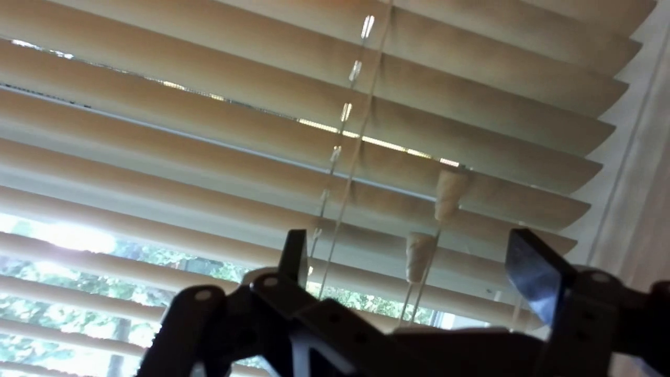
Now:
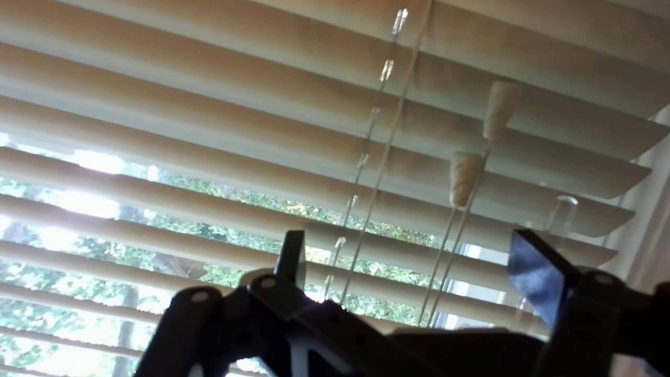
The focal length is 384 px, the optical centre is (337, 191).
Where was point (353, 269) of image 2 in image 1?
hidden
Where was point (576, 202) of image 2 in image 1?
hidden
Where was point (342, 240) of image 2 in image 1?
hidden
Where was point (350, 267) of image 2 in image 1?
hidden
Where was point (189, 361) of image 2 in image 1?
on the gripper
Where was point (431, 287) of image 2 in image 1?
hidden
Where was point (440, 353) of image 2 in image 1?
on the gripper
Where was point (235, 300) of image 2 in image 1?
on the gripper
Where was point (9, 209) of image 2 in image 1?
out of view
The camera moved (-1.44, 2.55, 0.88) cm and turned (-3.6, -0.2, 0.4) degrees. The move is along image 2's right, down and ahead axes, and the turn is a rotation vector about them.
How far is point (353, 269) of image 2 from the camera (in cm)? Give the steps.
Same point in image 1: hidden, so can't triangulate
Depth ≈ 19.9 cm
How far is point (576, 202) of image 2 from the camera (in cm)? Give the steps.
Same point in image 1: hidden, so can't triangulate
Depth ≈ 19.2 cm
